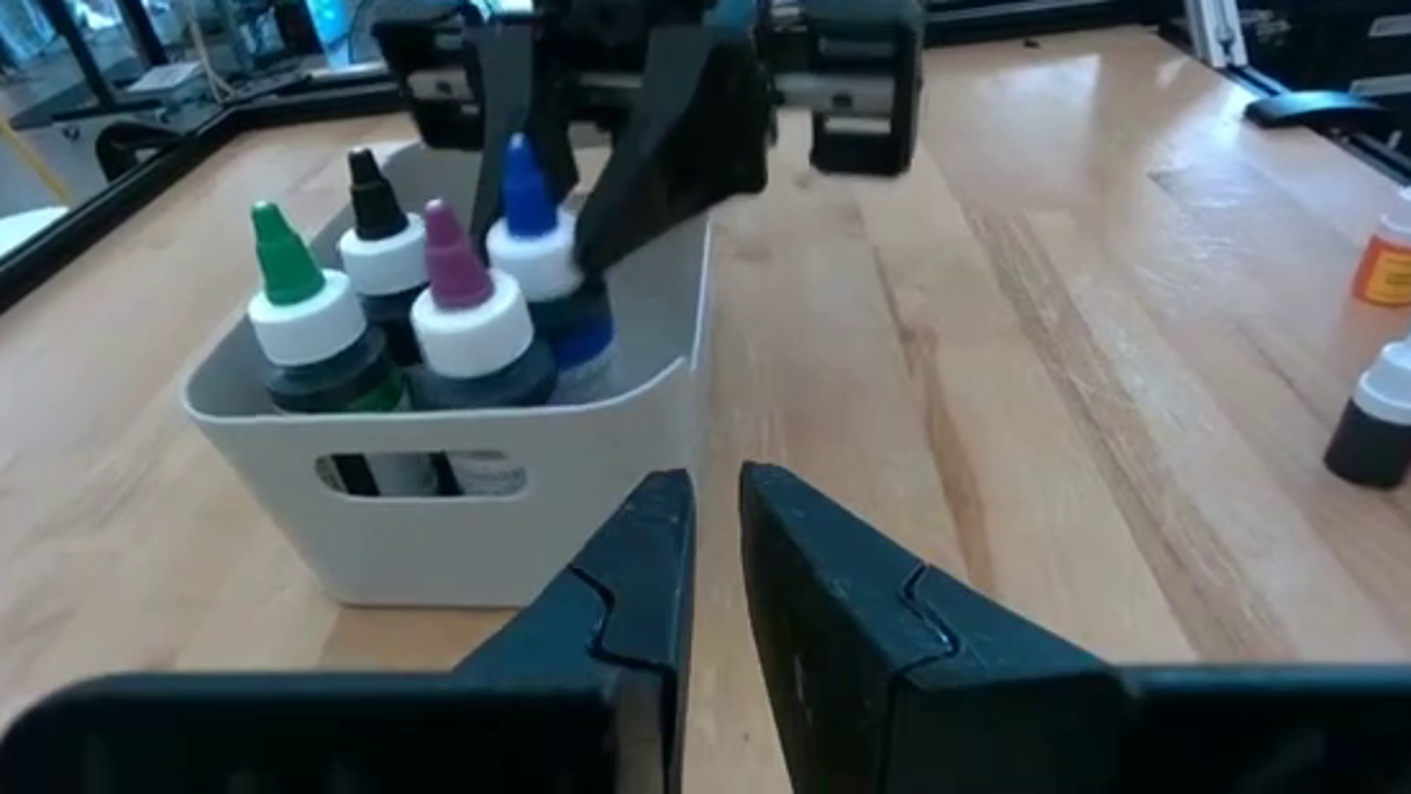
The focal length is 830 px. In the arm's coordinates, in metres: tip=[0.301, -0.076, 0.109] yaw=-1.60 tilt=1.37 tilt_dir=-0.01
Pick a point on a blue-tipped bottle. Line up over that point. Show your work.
Blue-tipped bottle: pixel (531, 234)
Spot straight below the gripper: below the image
Error right in the image ~ -0.040 m
Error up in the image ~ 0.128 m
Image right, in the arm's axes = (cos(yaw), sin(yaw)) = (cos(-1.60), sin(-1.60)) = (-0.029, -1.000)
Image up, in the arm's axes = (-sin(yaw), cos(yaw)) = (1.000, -0.029)
Move = error right * image right + error up * image up = -0.040 * (-0.029, -1.000) + 0.128 * (1.000, -0.029) = (0.129, 0.036) m
Target = tip + move = (0.301, -0.076) + (0.129, 0.036) = (0.430, -0.040) m
Length of the move = sqrt(0.129**2 + 0.036**2) = 0.134 m
Lined up to begin with (within 0.02 m)? 0.134 >= 0.02, so no
